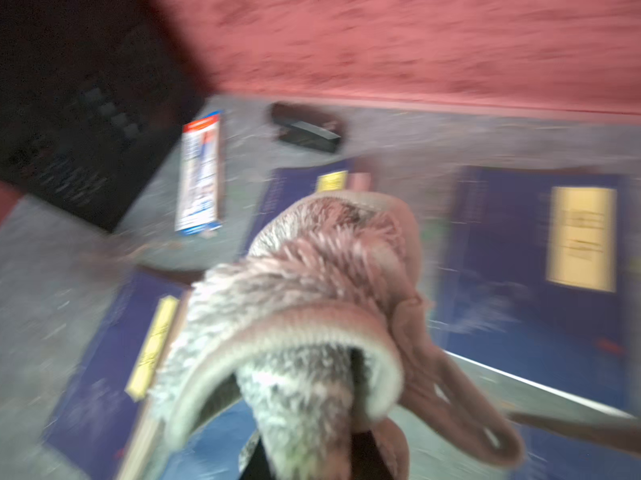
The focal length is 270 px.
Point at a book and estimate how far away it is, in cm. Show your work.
Pixel: (532, 307)
Opposite edges: (528, 383), (540, 171)
Apparent size = √((540 - 528)² + (383 - 171)²) = 212 px
Physical size ≈ 18.8 cm
Distance = focal length · physical size / apparent size = 270 · 18.8 / 212 = 23.9 cm
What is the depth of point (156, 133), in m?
0.416
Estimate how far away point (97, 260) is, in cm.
38.6
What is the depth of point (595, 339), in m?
0.200
